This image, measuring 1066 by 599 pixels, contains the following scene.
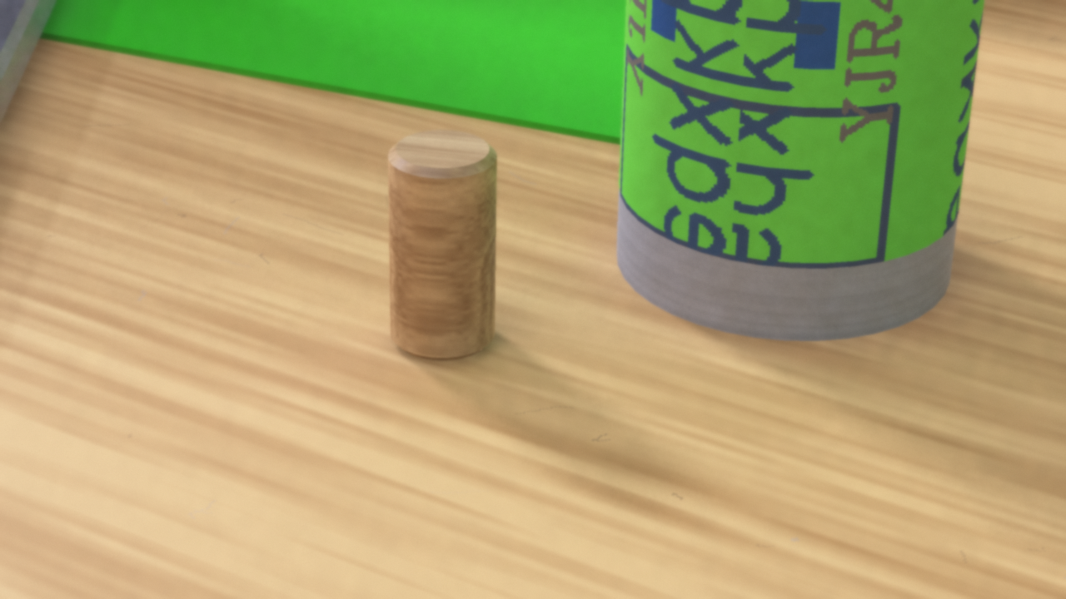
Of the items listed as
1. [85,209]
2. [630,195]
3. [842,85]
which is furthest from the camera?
[85,209]

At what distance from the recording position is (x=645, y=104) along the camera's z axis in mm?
403

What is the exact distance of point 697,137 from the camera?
1.293 feet

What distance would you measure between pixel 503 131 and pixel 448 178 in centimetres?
11.1

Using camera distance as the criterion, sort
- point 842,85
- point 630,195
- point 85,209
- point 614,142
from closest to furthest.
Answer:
point 842,85, point 630,195, point 85,209, point 614,142

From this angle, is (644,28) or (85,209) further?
(85,209)

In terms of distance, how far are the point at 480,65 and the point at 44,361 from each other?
0.16m

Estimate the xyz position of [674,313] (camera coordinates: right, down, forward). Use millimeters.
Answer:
(27, 3, 413)

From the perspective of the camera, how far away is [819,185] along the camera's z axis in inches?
15.38

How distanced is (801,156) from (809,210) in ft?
0.04

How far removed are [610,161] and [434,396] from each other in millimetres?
106

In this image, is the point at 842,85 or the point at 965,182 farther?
the point at 965,182

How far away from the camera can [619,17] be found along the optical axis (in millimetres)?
547

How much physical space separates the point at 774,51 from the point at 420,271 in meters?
0.07

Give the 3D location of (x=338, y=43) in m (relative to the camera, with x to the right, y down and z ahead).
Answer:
(-0.047, -0.061, 0.528)

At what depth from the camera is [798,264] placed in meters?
0.40

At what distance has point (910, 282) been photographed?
40.8cm

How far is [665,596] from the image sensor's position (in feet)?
1.09

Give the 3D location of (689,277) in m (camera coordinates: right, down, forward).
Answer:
(0.029, -0.004, 0.407)

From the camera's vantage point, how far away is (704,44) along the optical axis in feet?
1.26

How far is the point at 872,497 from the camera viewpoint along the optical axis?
359mm
